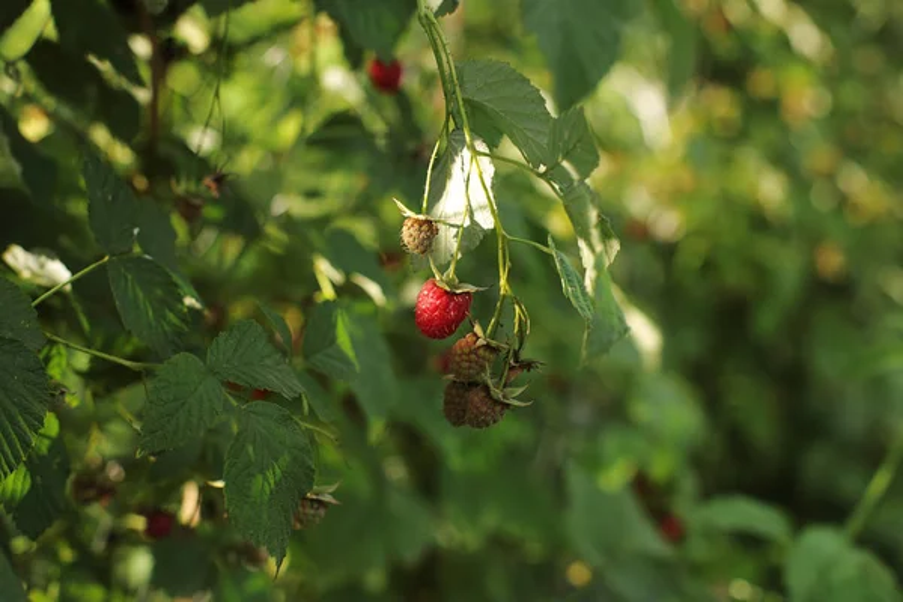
1. Find the distance between the green leaf seen at [267, 476] and the camera. [metres] Answer in JSON.
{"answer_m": 0.475}
2. The red ripe raspberry seen at [440, 310] is less than 1 m from camera, true? Answer in JSON.
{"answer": true}
3. Could you work out the distance between the thin stem seen at [101, 354] and the green leaf seen at [267, 476] in metres? Answer in JSON.
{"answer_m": 0.075}
4. Does the camera see the point at [522, 125] at a greater distance than the point at [337, 363]? Answer in JSON.
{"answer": false}
5. distance camera the thin stem seen at [101, 354]
[metres] Answer in JSON.
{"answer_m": 0.505}
6. Please compute the straight-line distance between the red ripe raspberry seen at [440, 310] and the point at [522, 125]. [metres] Answer in JSON.
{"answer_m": 0.064}
